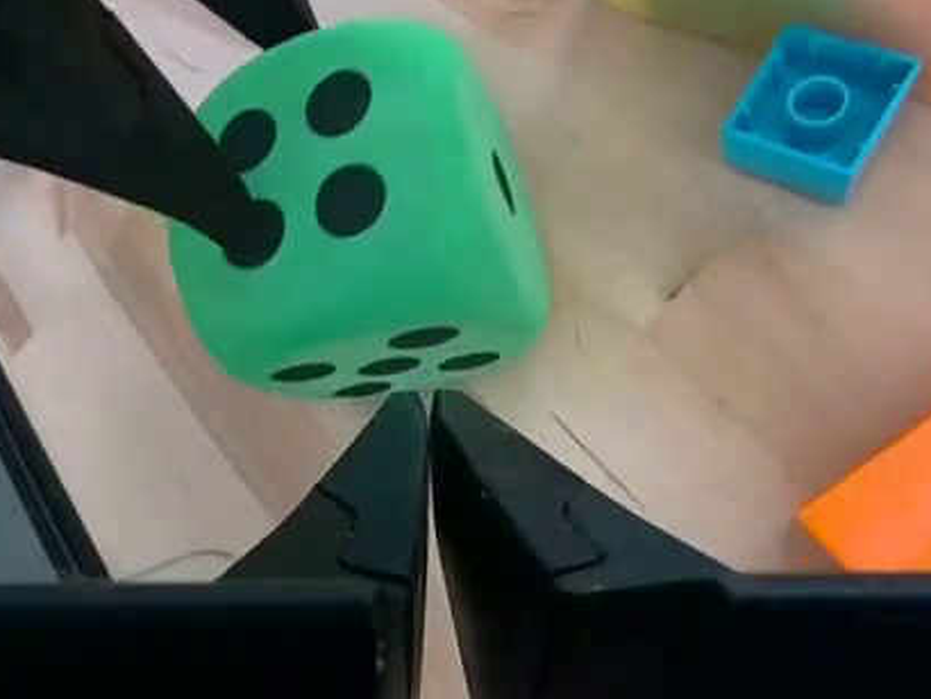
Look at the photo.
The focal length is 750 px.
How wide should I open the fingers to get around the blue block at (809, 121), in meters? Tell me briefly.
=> 0.032 meters
